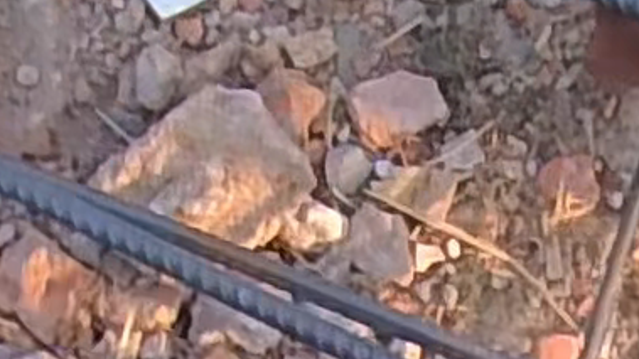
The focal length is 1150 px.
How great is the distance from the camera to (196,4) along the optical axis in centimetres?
57.1

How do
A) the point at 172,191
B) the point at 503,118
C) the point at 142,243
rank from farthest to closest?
the point at 503,118
the point at 172,191
the point at 142,243

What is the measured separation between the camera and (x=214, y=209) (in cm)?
50.3

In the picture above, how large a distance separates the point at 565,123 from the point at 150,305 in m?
0.217

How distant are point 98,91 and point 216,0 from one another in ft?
0.242

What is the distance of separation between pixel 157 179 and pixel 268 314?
0.152 meters

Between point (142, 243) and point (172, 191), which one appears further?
point (172, 191)

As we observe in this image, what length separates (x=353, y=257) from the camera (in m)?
0.537

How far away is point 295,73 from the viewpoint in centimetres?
55.6

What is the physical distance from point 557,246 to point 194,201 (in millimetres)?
174

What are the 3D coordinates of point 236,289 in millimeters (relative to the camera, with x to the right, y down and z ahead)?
(-27, 35, 368)

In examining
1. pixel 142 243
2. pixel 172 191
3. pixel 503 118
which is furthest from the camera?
pixel 503 118

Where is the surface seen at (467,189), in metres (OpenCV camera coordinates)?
(0.071, 0.005, 0.550)

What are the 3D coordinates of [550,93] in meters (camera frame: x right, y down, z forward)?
(0.113, -0.042, 0.565)

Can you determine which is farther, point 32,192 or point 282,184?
point 282,184

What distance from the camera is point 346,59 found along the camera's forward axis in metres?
0.567

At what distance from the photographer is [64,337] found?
52.5cm

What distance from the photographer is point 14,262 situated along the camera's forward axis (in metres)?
0.541

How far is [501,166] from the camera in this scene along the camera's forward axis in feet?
1.823

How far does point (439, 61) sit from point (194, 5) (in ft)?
0.404

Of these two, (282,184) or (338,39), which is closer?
(282,184)

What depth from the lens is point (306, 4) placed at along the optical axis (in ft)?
1.911
